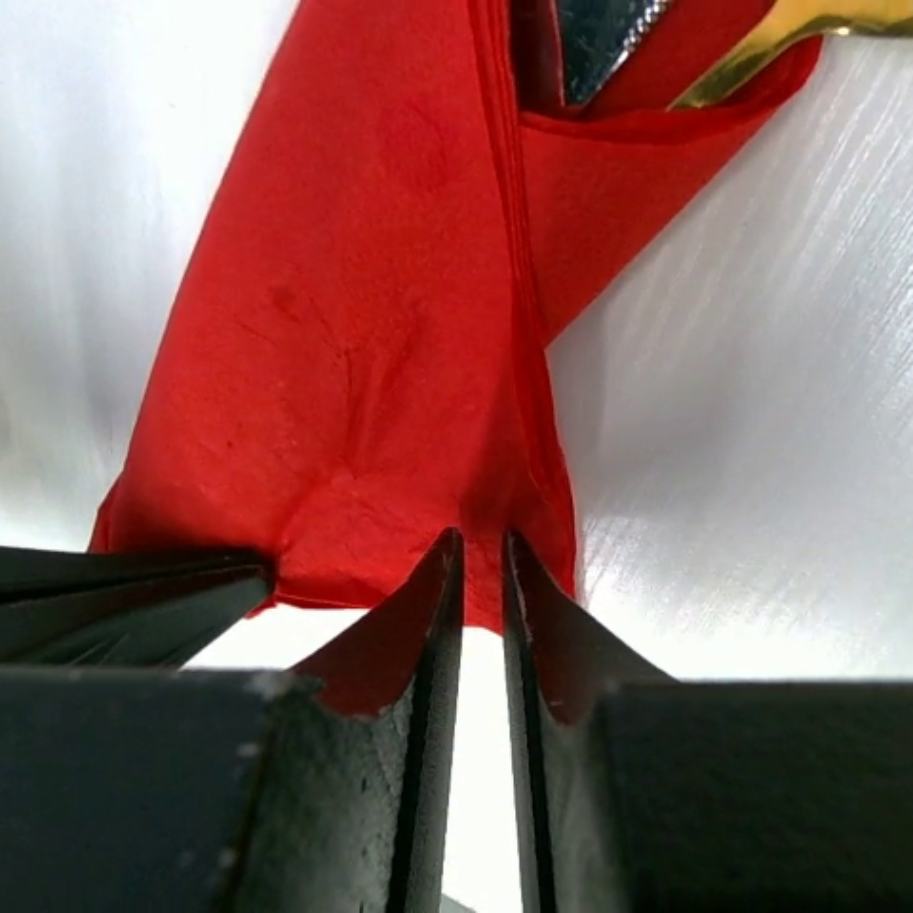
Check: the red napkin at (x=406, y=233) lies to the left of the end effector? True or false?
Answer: true
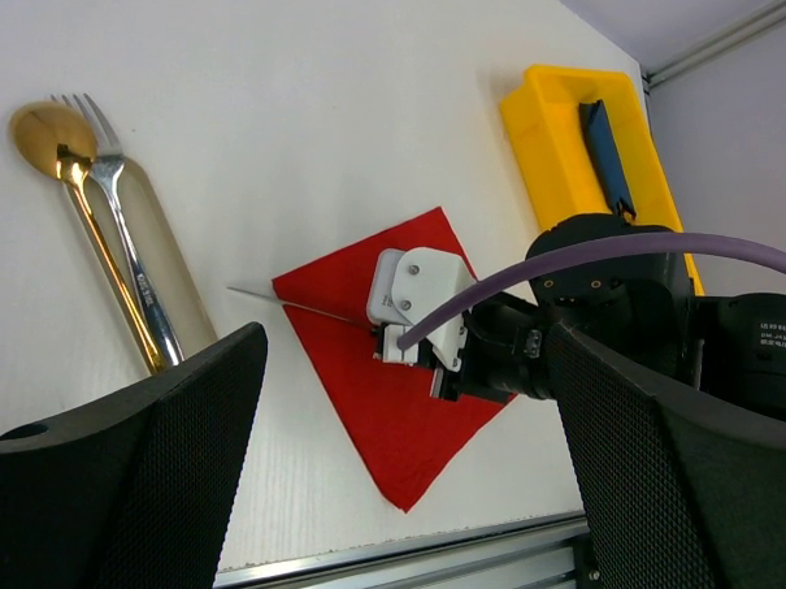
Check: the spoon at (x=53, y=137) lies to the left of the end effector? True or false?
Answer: true
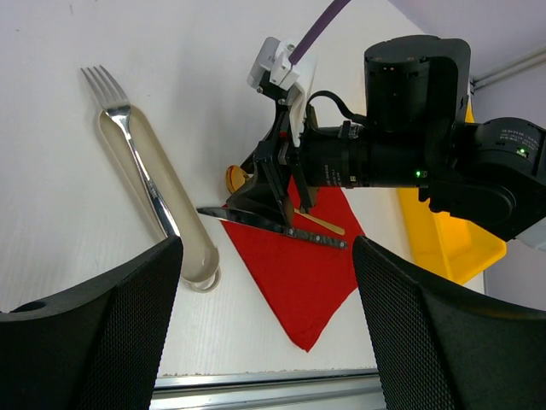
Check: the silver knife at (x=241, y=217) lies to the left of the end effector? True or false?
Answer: true
